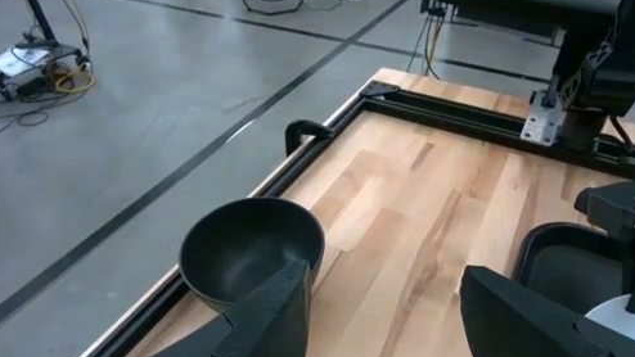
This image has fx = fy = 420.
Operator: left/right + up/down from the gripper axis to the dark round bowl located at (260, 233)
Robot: Left: 11.6 centimetres, down: 14.2 centimetres
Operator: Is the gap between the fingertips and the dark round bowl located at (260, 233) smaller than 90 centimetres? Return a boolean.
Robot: True
